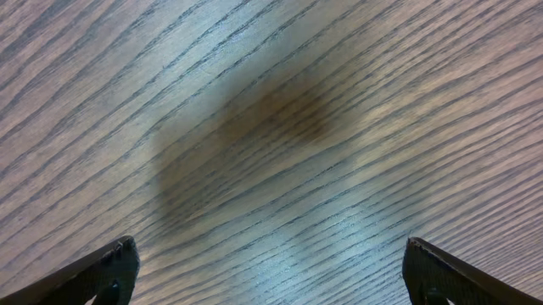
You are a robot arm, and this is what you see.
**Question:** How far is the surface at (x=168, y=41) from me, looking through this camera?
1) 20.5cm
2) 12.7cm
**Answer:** 2)

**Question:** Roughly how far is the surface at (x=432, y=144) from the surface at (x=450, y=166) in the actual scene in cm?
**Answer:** 1.8cm

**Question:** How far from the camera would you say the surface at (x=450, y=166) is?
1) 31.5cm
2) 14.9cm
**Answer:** 2)

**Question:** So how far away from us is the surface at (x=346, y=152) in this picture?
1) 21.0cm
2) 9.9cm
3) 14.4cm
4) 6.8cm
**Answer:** 3)

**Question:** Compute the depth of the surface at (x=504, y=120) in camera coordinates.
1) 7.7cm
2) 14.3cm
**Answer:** 2)

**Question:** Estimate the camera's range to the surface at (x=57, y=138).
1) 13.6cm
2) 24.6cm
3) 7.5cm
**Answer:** 1)

